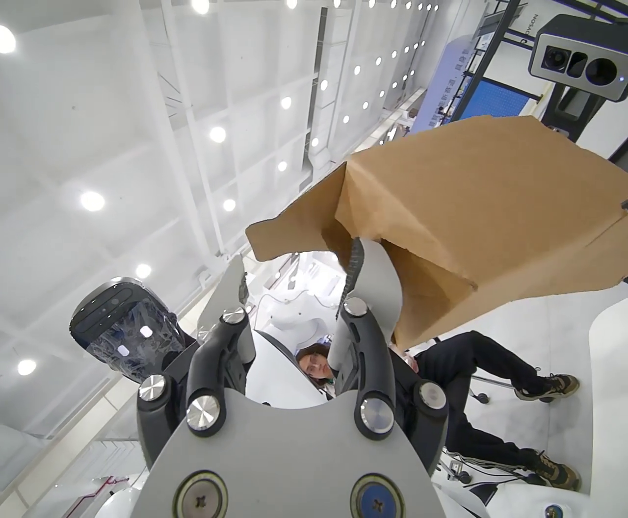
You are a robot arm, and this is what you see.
point (248, 343) depth from viewpoint ... 0.3ft
d(point (40, 220), point (105, 192)) ... 2.5ft
camera range to point (167, 100) ... 9.5ft
